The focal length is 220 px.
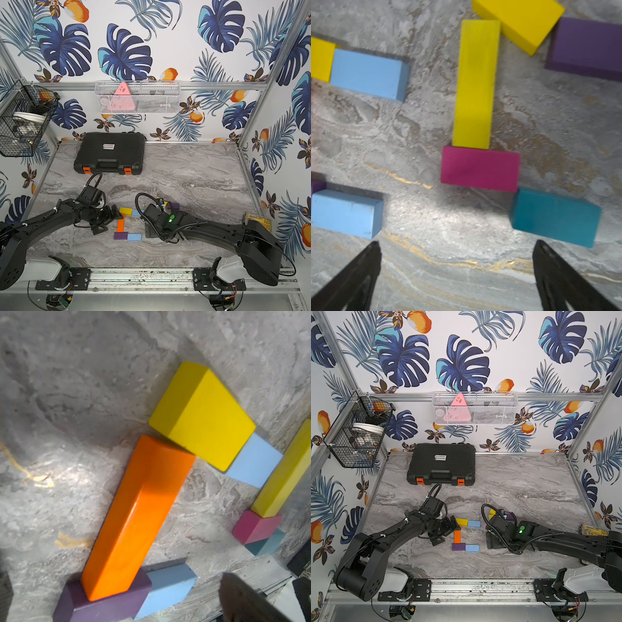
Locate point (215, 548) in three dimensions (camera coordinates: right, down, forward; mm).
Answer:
(56, 75, 236)

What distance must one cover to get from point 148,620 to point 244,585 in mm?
175

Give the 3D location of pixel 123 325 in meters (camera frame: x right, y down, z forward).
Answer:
(-0.011, -0.046, 0.075)

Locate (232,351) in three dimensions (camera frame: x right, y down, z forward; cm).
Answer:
(3.6, -5.3, 11.7)

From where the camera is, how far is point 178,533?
174 mm

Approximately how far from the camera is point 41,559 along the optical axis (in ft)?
0.332

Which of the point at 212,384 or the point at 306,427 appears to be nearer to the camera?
the point at 212,384

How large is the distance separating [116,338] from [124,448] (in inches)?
1.70

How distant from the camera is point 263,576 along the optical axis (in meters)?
0.464

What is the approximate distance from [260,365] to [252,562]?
29.7 cm

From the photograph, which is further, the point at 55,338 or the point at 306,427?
the point at 306,427

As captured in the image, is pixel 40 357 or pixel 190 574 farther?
pixel 190 574

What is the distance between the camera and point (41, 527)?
0.303 ft

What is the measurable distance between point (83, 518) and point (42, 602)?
0.185 ft

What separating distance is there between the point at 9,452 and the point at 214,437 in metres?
0.091

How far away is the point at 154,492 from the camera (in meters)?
0.109

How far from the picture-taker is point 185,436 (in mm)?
102

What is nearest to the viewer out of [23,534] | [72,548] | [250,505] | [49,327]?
[49,327]

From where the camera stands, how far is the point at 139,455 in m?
0.104

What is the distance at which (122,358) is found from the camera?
80 mm

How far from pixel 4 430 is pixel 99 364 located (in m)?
0.039

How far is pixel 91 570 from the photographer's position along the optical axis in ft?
0.395

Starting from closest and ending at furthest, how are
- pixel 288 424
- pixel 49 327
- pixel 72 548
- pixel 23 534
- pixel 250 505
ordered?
pixel 49 327 → pixel 23 534 → pixel 72 548 → pixel 288 424 → pixel 250 505
